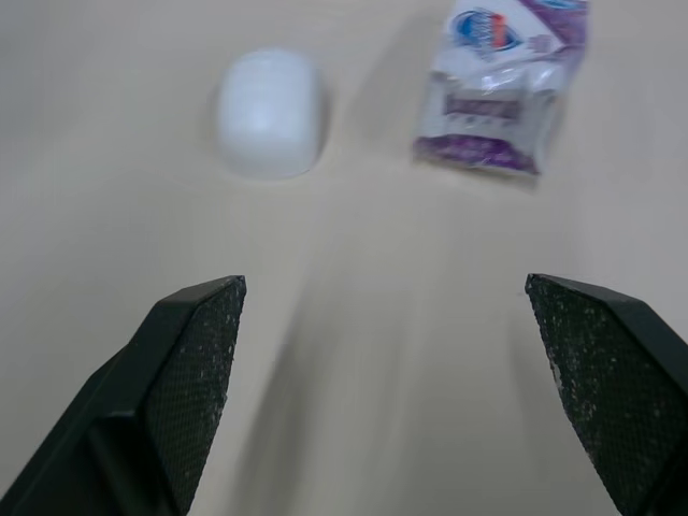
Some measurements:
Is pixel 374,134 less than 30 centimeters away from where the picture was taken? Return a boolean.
True

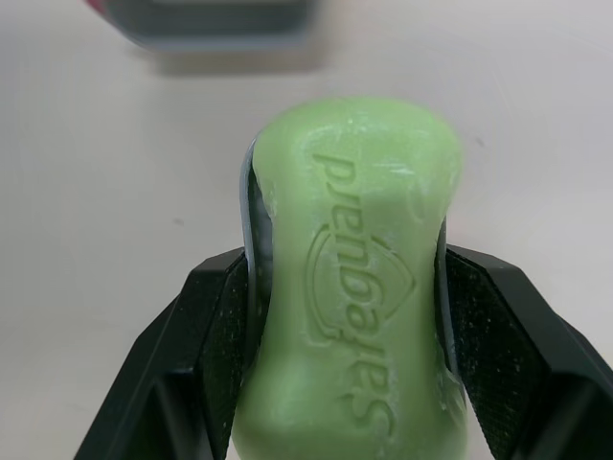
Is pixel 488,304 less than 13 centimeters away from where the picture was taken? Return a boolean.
True

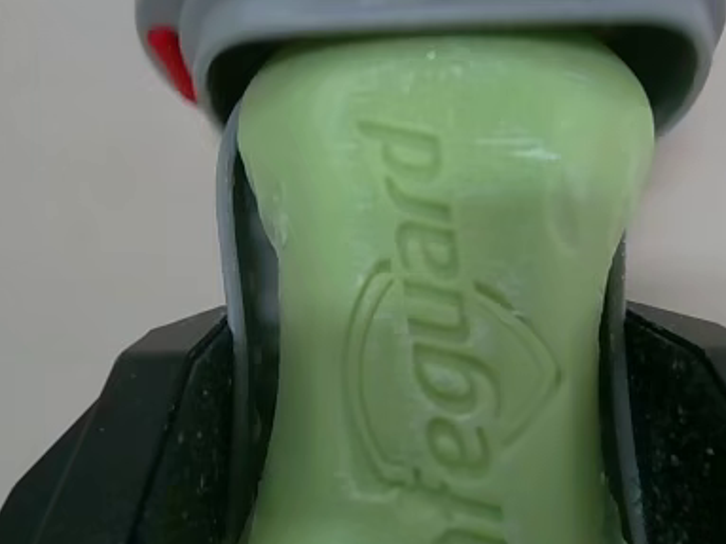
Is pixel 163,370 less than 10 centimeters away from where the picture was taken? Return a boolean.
True

